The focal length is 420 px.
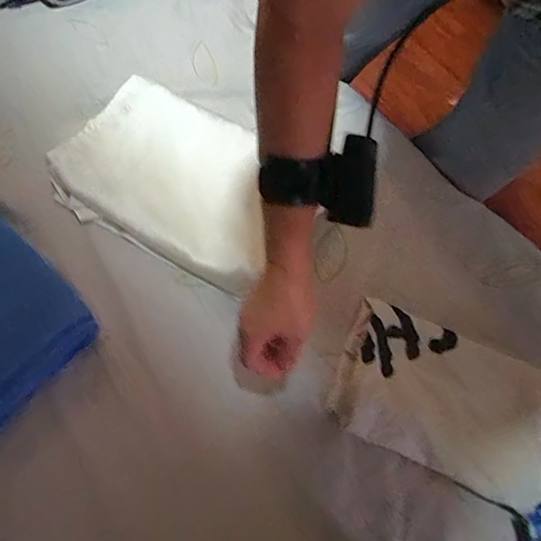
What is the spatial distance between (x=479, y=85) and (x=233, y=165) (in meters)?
0.33

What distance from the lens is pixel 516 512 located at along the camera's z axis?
417 mm

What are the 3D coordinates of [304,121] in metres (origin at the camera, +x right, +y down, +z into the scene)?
(0.026, -0.116, 0.319)

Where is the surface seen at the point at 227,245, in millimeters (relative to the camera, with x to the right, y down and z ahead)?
(-48, -28, 457)

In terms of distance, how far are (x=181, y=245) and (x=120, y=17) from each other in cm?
37.0

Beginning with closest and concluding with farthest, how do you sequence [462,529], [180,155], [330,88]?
[330,88] < [462,529] < [180,155]

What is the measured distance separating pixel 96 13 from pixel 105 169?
10.70 inches

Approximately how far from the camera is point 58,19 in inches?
21.86

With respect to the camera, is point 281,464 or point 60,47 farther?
point 60,47

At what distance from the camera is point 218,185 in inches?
19.26

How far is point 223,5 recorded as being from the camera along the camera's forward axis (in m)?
0.58

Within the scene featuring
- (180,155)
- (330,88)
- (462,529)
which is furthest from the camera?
(180,155)

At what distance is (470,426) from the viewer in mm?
428

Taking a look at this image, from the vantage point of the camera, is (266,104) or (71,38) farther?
(71,38)

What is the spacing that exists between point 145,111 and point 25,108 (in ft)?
0.51

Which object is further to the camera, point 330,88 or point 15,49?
point 15,49

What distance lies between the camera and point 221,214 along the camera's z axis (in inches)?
18.65

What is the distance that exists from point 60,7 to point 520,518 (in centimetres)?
80.7

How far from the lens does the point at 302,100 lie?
313 mm

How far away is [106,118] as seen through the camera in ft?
1.63

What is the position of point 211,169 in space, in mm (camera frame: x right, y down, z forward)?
(-72, -124, 497)

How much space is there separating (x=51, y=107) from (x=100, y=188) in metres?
0.15

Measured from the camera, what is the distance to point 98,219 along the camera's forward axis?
1.515ft
